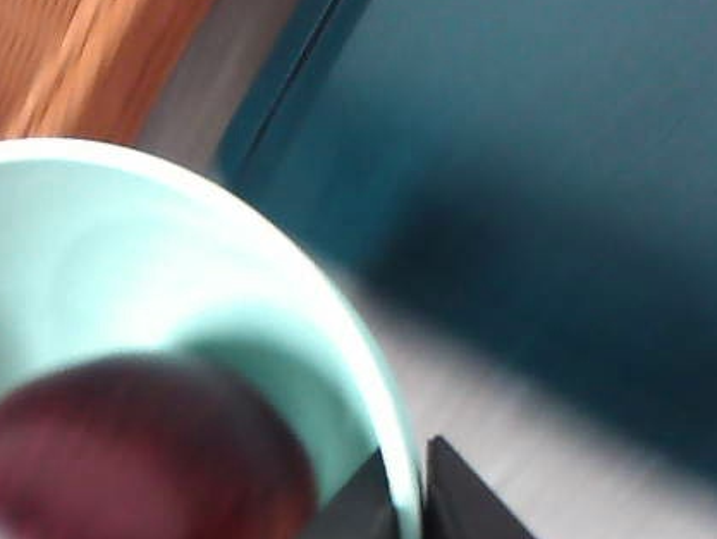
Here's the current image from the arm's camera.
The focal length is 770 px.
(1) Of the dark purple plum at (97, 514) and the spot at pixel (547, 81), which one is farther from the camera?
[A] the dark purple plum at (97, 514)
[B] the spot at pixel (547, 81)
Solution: B
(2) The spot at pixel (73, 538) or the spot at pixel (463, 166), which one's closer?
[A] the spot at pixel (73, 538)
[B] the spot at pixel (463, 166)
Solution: A
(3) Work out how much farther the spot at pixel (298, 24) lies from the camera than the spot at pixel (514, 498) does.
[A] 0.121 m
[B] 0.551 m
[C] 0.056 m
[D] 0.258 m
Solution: C
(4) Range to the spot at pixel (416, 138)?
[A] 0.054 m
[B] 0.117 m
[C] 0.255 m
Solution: C
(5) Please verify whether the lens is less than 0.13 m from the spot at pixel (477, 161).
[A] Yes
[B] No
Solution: B
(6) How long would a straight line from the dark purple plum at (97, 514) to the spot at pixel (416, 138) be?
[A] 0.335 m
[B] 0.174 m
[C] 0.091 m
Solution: B
